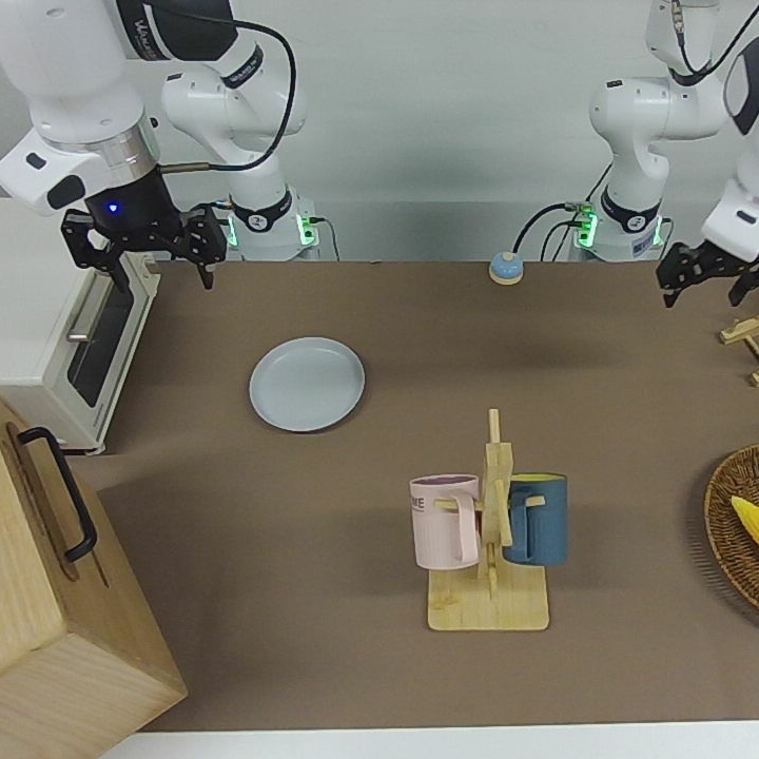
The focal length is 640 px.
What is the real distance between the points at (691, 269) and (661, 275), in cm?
3.7
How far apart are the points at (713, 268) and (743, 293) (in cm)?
8.7
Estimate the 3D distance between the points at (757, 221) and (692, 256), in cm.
11.4
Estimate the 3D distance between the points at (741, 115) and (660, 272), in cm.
20.8
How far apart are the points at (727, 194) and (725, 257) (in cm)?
8.8
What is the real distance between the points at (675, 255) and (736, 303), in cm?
14.1
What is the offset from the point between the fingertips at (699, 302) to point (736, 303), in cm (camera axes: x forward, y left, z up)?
-0.9, -4.6, -0.3
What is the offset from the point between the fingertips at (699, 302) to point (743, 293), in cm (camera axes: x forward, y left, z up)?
-2.7, -4.8, 0.8
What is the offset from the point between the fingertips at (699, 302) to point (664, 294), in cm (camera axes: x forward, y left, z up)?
-2.3, 5.4, 0.7
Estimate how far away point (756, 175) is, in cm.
66.2
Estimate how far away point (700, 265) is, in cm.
78.7
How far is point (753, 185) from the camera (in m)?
0.668
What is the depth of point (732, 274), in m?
0.808
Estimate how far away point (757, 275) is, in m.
0.833
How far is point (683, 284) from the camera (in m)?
0.813
